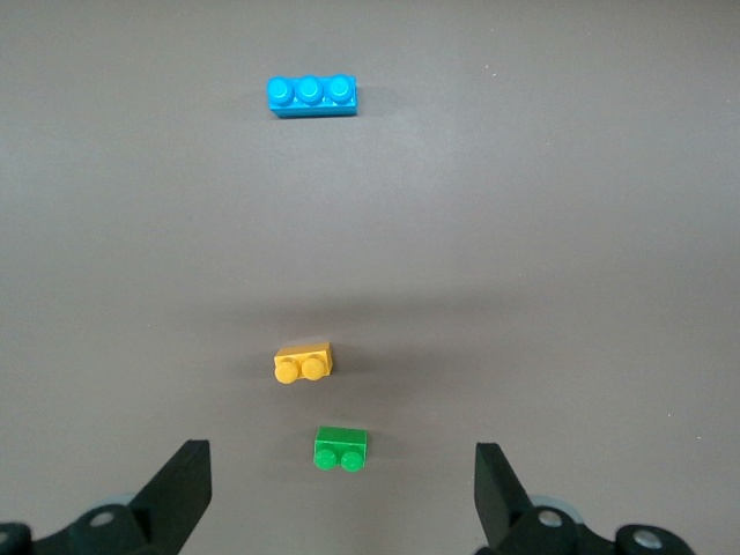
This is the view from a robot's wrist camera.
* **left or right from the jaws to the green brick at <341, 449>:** left
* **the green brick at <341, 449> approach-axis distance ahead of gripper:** 36.1 cm
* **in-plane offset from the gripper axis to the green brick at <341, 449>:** 2.9 cm left; 17.1 cm down
